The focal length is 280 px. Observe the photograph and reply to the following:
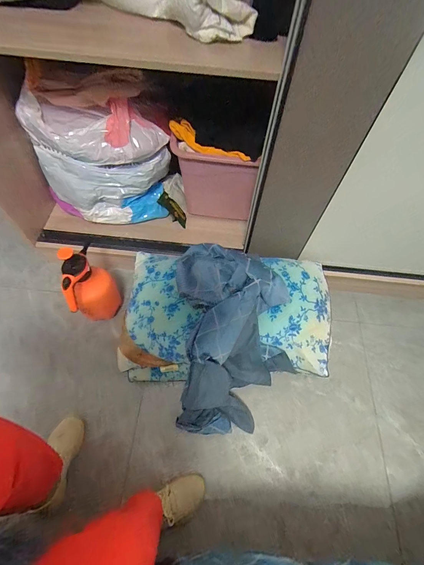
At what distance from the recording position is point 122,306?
1093 millimetres

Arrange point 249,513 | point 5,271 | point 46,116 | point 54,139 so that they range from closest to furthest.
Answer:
point 249,513
point 54,139
point 46,116
point 5,271

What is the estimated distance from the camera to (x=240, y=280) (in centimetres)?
83.3

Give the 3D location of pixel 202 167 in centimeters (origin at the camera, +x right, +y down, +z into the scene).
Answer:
(-3.1, -38.9, 96.0)

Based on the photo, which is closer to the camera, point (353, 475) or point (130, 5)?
point (130, 5)

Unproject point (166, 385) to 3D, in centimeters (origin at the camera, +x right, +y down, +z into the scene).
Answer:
(-15.6, 35.6, 97.5)

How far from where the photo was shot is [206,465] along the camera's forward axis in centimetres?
88.6

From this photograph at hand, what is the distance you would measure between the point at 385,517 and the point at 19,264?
5.216 feet

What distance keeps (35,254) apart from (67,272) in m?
0.442

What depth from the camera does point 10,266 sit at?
3.925ft

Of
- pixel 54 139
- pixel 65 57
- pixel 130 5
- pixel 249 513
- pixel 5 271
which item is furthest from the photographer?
pixel 5 271

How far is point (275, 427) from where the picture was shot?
0.924 m

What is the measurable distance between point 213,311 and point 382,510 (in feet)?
2.701

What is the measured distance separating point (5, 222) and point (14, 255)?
149 mm

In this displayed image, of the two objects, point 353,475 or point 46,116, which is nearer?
point 353,475

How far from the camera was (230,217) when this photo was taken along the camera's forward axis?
117.6 centimetres

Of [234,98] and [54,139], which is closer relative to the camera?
[234,98]

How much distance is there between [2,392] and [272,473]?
96.6 centimetres

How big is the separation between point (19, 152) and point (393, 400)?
167.1 centimetres

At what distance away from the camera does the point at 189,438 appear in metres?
0.919

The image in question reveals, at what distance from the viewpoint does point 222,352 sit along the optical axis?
76.7cm

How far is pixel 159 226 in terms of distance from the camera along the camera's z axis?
1.198 meters

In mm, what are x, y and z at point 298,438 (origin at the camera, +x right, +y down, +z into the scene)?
(278, 503, 912)
